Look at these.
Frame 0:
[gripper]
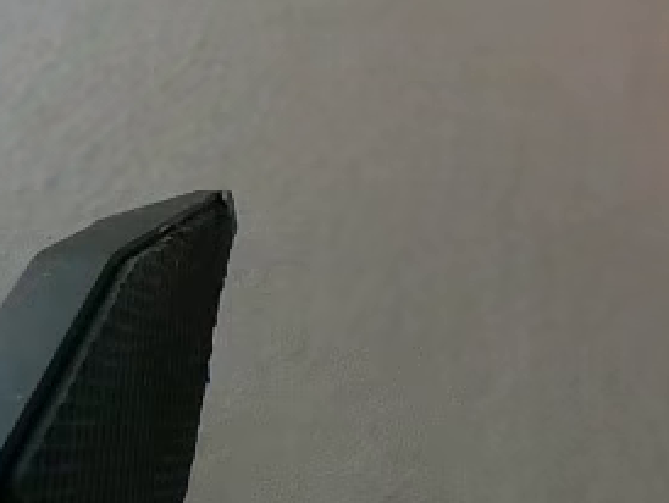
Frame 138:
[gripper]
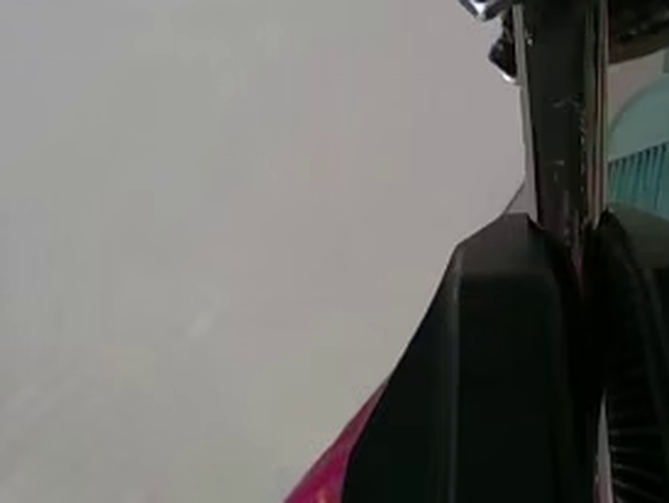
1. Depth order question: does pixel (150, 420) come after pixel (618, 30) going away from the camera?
Yes.
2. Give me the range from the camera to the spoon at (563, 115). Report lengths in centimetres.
9.3 centimeters.
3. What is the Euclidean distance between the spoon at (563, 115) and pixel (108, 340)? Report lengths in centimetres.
68.3 centimeters.
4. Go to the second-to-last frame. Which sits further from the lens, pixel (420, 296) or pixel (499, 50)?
Pixel (499, 50).
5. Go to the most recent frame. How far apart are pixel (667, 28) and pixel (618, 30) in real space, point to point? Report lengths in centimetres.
0.7 centimeters.
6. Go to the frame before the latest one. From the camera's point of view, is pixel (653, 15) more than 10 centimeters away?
Yes.
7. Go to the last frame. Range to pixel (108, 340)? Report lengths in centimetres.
74.6 centimeters.
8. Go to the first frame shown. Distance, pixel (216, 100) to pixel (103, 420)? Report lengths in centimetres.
13.4 centimeters.
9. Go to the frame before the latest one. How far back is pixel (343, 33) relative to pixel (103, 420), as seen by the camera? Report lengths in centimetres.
14.0 centimeters.
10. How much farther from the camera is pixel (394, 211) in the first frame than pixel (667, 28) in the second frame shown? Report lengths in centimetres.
7.6 centimeters.
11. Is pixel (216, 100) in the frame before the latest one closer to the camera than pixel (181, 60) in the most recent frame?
Yes.
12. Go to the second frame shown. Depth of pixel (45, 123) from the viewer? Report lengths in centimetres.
72.7 centimeters.
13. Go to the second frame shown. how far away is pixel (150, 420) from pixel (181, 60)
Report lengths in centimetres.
27.5 centimeters.
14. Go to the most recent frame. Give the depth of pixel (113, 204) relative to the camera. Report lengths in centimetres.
75.0 centimeters.
